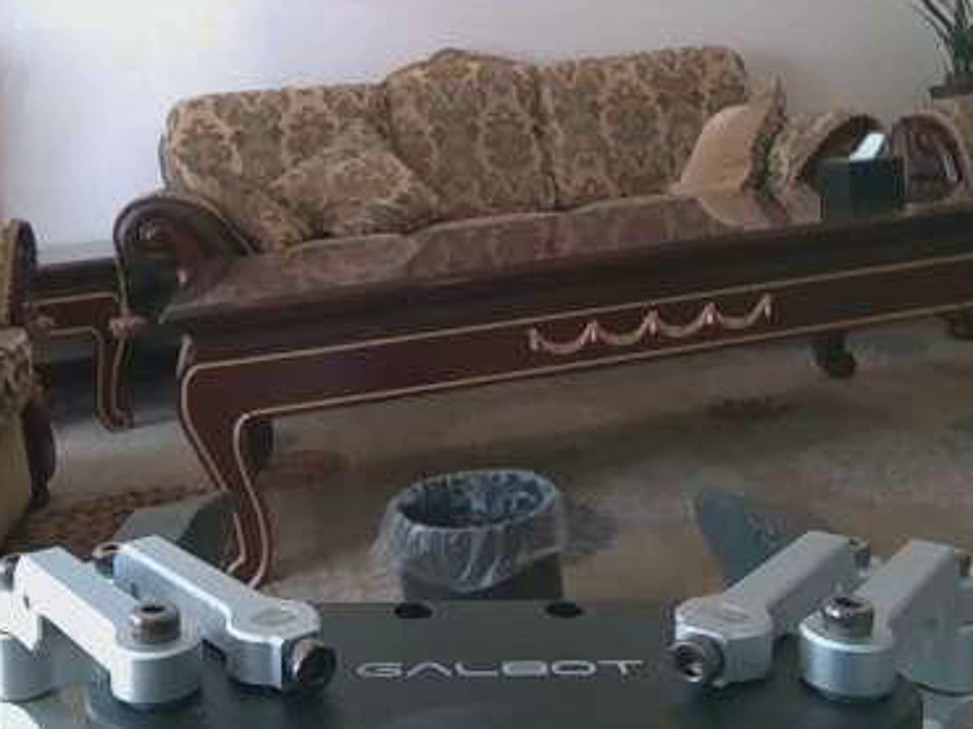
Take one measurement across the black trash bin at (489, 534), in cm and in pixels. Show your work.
Physical span: about 23.3 cm
Endpoints: (379, 534), (564, 534)
Apparent span = 564 - 379 = 185 px
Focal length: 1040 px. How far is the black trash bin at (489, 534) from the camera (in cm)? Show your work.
Depth = focal length * physical span / apparent span = 1040 * 23.3 / 185 = 131.0 cm
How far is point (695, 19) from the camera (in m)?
3.93
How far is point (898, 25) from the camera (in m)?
4.04
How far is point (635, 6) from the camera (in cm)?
389.3
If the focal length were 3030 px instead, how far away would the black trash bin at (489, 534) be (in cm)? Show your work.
Depth = focal length * physical span / apparent span = 3030 * 23.3 / 185 = 381.6 cm
